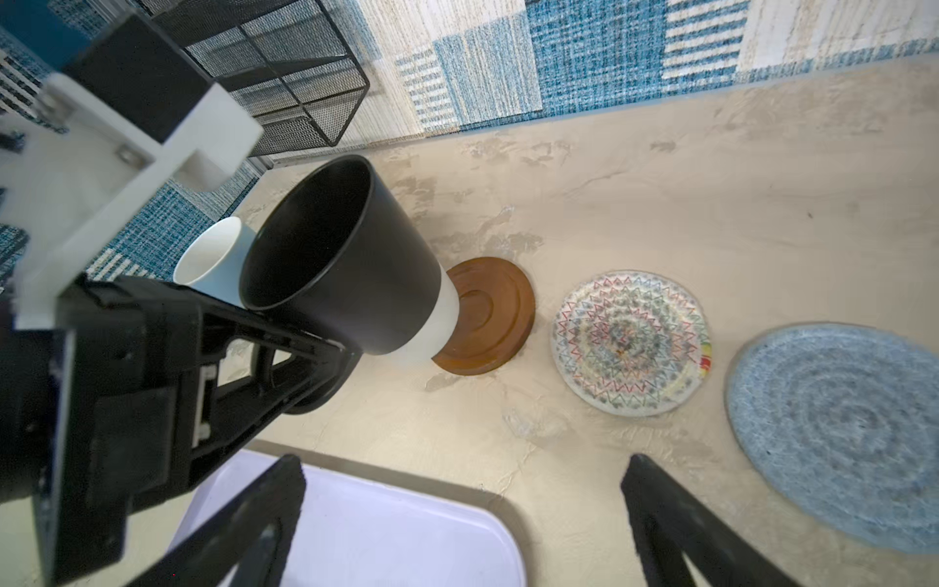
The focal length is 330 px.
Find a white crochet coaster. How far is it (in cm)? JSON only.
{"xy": [630, 342], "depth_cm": 23.6}
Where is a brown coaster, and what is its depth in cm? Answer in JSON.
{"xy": [493, 315], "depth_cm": 28.8}
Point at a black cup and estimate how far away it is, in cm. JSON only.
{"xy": [345, 259], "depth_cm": 14.3}
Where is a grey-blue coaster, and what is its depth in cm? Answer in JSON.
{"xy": [838, 432], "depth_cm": 17.3}
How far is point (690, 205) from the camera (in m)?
0.283
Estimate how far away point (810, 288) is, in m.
0.218
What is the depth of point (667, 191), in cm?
29.8
